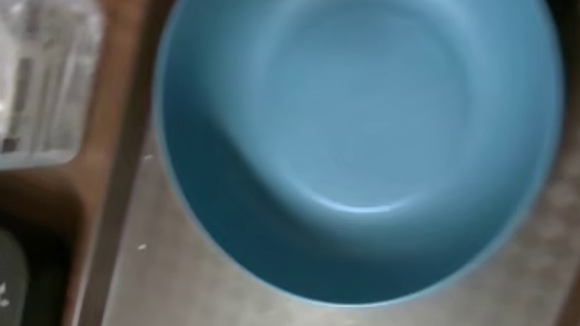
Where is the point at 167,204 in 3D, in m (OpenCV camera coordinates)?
(-0.078, 0.028, 0.352)

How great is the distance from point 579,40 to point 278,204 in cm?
18.6

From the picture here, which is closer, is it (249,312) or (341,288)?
(341,288)

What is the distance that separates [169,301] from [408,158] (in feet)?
0.614

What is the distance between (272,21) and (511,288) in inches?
7.95

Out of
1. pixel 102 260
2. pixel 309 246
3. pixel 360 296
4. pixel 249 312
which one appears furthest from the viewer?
pixel 102 260

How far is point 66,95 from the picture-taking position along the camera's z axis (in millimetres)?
350

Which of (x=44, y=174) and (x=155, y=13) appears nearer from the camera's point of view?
(x=155, y=13)

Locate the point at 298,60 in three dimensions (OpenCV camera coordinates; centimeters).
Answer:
(0.6, -5.9, 31.0)

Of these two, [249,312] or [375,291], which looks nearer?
[375,291]

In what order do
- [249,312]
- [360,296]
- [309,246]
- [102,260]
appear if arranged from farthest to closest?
[102,260]
[249,312]
[309,246]
[360,296]

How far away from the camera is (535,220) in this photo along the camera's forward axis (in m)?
0.264

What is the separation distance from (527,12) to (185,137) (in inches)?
7.39

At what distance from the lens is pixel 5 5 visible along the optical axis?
0.962 feet

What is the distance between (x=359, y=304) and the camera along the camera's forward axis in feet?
0.810

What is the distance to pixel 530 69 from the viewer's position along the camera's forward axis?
23.2cm

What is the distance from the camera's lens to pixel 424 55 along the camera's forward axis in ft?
0.925

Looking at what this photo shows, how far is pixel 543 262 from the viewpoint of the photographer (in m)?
0.262

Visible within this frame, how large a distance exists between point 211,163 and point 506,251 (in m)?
0.174

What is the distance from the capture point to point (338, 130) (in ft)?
0.990

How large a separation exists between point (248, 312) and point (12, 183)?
203 millimetres

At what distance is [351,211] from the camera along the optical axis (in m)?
0.298

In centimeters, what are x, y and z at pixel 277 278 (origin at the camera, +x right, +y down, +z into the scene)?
(-0.6, 6.0, 27.1)
